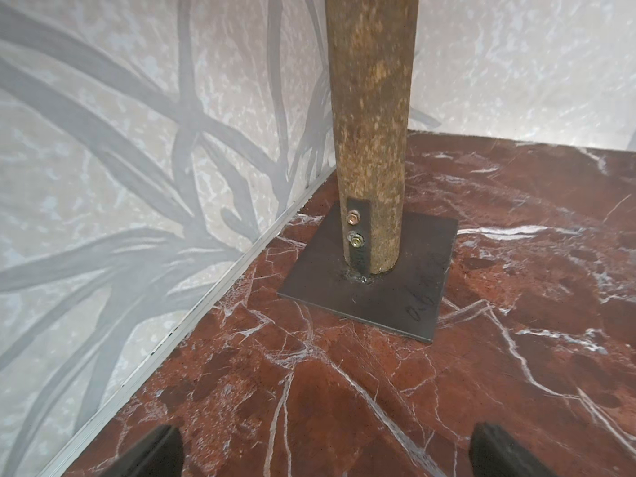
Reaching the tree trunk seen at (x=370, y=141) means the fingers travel 2.9 centimetres right, 6.8 centimetres up and 14.6 centimetres forward.
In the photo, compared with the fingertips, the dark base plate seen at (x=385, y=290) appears higher.
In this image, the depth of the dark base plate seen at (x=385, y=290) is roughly 26.9 centimetres.
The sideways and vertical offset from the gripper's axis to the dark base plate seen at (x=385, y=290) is 5.4 centimetres right and 5.0 centimetres down.
